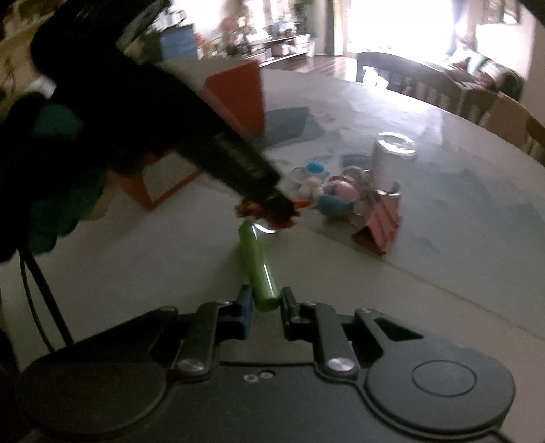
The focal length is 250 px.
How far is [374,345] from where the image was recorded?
0.218 ft

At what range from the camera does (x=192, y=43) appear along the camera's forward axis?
75.52 inches

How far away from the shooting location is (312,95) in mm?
458

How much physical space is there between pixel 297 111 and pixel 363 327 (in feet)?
1.289

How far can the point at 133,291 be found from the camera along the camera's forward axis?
0.186 metres

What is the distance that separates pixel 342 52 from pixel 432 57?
180.2 centimetres

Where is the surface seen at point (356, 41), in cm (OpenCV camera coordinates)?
(158.4, -341.5, 371.9)

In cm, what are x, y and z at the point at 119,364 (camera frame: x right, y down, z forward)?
(-3.9, 3.6, 4.9)

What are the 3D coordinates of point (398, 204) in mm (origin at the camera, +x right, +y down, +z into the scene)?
(121, -17, 221)

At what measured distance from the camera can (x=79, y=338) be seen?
0.153 meters

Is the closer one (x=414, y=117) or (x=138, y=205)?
(x=138, y=205)

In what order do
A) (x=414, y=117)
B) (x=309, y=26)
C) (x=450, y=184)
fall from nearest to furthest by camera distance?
1. (x=450, y=184)
2. (x=414, y=117)
3. (x=309, y=26)

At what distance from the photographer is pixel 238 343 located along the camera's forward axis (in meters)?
0.157

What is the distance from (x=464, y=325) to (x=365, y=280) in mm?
96

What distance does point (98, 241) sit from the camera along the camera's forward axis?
22.9cm

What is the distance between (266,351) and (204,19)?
3341 millimetres

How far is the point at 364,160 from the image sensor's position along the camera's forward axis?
293 mm

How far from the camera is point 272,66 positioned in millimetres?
3335

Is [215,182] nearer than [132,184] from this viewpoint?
No

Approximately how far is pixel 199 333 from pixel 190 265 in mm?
141

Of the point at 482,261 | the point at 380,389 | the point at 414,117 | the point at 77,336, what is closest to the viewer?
the point at 380,389

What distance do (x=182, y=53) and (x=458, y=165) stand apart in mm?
2466

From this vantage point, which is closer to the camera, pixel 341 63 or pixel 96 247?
pixel 96 247
